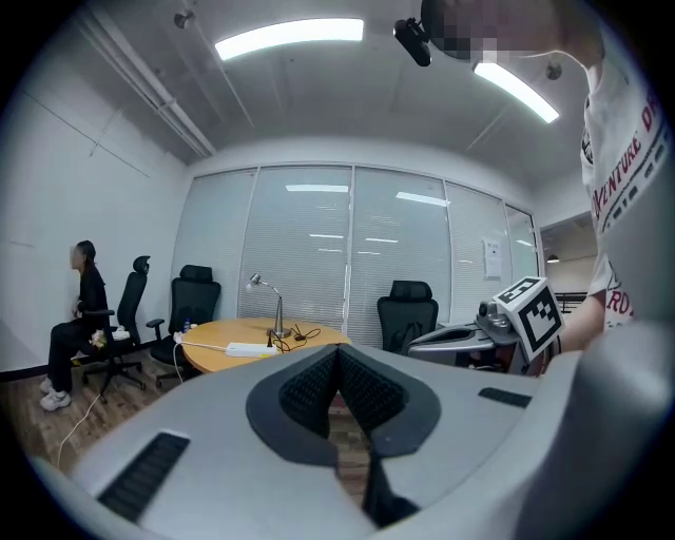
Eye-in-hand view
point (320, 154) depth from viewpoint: 160 centimetres
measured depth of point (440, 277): 144 centimetres
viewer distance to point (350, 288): 145 centimetres
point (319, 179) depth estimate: 157 centimetres
